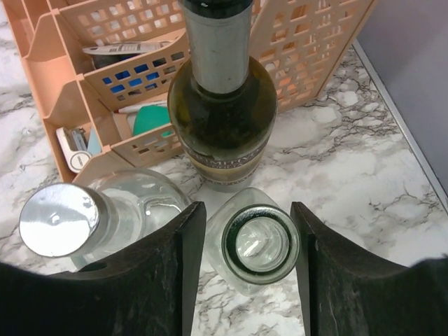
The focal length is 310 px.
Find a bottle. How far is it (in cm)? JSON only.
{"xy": [222, 96], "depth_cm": 16.1}
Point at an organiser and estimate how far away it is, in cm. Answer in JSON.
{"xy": [304, 31], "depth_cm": 23.8}
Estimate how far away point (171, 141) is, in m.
0.335
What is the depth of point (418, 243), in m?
0.380
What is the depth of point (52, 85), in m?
0.355
